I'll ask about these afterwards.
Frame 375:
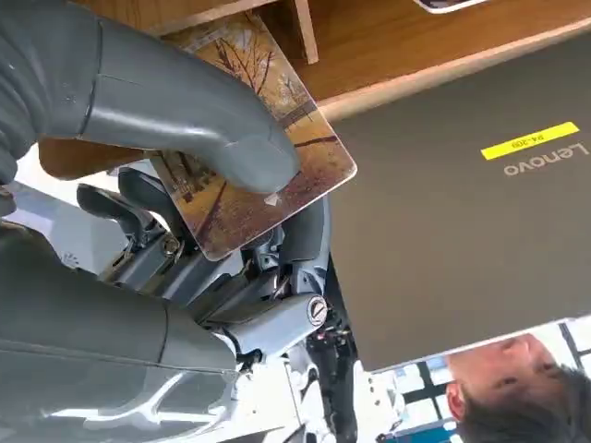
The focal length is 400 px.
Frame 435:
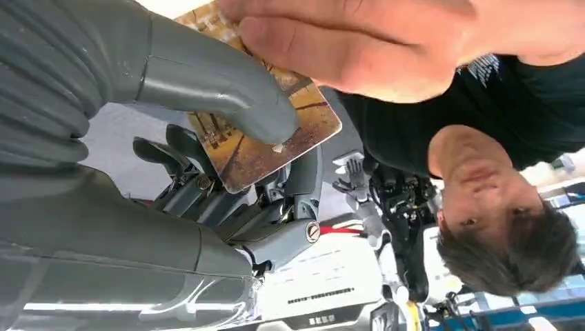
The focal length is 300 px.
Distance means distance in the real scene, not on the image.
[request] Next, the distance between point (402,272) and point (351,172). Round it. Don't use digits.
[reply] fifty-eight centimetres
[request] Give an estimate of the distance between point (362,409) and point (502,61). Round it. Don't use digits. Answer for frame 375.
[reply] one hundred sixty-six centimetres
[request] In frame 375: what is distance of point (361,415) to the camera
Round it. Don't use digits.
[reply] one hundred seventy-three centimetres
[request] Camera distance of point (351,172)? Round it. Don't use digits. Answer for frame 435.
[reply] one hundred sixty-eight centimetres
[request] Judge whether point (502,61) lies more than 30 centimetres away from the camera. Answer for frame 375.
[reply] yes
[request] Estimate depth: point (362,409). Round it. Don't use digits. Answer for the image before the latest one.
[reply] one hundred seventy-five centimetres
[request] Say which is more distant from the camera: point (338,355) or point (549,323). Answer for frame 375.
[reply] point (338,355)
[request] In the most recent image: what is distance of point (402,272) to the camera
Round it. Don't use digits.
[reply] one hundred fifty centimetres
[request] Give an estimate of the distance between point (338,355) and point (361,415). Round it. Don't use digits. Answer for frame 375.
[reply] twenty-six centimetres
